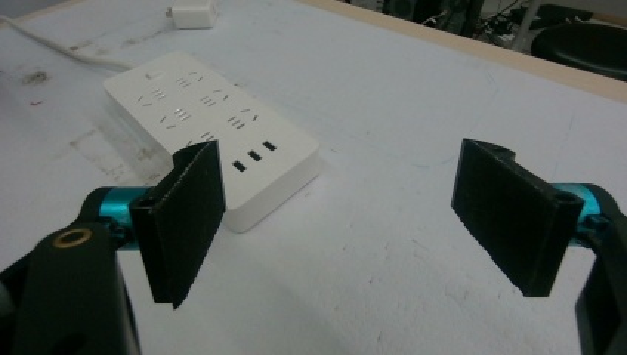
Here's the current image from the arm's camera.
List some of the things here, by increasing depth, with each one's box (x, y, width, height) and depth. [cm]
white power strip: [104, 52, 215, 180]; 28.0 cm
black chair: [531, 24, 96, 57]; 81.3 cm

